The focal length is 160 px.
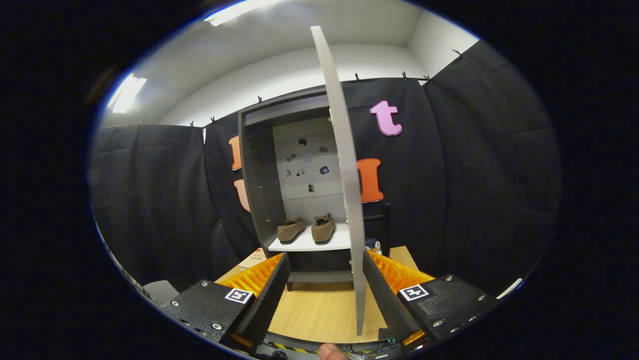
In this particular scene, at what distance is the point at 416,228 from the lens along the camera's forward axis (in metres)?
0.897

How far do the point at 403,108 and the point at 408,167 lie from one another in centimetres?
43.0

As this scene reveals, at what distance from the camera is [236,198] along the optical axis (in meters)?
1.021

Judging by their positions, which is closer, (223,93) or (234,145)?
(234,145)

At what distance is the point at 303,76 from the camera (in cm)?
102.2

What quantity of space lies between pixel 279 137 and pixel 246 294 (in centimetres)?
82.8

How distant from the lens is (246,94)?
1096mm

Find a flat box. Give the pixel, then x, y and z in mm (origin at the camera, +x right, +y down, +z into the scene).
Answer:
(254, 258), at (-388, 464, 770)

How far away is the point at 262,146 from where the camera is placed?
2.149 ft

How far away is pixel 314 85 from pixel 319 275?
1.366m

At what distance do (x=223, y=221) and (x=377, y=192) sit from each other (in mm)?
1145

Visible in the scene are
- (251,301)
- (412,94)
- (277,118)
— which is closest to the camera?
(251,301)

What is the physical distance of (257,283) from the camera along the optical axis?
8.6 cm

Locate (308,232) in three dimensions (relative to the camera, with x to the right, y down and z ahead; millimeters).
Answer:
(-68, 229, 689)

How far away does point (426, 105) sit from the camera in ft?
2.532

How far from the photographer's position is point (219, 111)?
1.119 metres

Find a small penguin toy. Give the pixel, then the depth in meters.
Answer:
(372, 245), 0.716 meters

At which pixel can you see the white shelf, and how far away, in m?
(304, 246), 0.564 m

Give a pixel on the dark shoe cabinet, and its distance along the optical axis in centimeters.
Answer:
(257, 190), 58.6 centimeters

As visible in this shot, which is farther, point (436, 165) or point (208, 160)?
point (208, 160)

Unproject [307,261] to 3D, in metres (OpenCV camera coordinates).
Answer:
(-0.083, 0.416, 0.712)
